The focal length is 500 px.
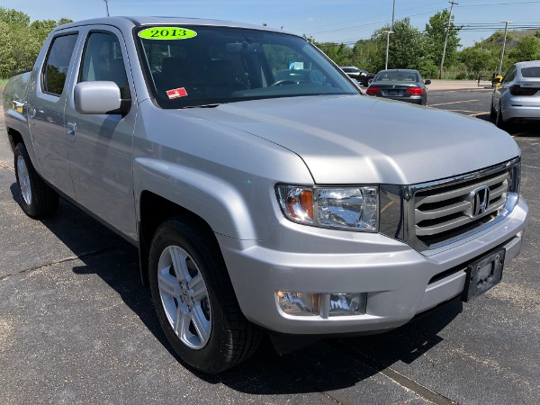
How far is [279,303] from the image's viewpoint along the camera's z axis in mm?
2051

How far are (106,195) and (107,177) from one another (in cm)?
15

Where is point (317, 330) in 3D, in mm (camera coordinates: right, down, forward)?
(199, 540, 2086)

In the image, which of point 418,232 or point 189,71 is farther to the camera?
point 189,71

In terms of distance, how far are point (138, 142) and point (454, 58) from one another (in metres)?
84.8

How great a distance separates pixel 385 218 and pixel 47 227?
406 centimetres

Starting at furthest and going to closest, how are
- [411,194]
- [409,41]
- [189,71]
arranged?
[409,41] → [189,71] → [411,194]

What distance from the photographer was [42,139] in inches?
167

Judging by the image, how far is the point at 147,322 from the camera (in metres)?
3.14

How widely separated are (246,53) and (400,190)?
6.01 ft

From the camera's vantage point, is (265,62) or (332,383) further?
(265,62)

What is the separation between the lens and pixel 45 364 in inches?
106

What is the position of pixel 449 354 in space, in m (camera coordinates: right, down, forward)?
(1.01, 0.86, 2.80)

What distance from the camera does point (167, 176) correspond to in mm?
2443

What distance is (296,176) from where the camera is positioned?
1963mm

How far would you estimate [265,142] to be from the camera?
2.11 metres

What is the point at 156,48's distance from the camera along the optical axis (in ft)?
9.87

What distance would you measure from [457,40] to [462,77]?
616 inches

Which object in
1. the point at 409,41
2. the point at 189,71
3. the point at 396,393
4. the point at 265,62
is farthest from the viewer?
the point at 409,41

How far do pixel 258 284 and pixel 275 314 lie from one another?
0.48 feet

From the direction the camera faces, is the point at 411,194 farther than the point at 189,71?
No

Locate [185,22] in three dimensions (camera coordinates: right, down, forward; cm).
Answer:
(-57, -122, 336)

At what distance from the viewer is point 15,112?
5.02 m
